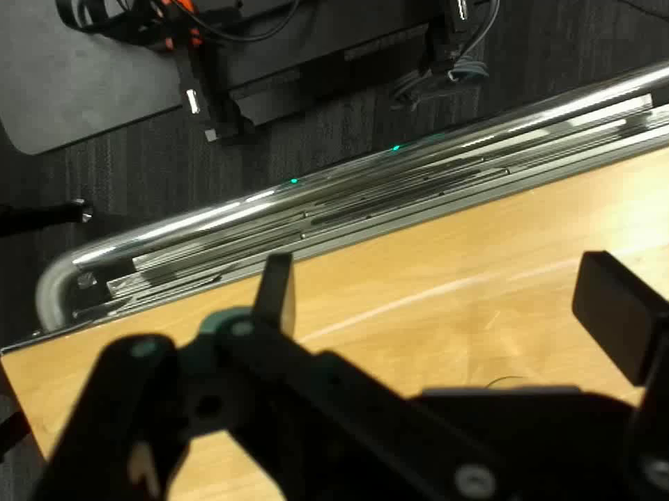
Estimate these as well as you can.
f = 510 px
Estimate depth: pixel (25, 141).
roughly 0.482 m
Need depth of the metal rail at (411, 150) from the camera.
roughly 0.417 m
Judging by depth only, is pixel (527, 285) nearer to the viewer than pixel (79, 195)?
yes
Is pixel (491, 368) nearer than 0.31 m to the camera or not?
no
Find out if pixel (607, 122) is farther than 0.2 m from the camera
yes
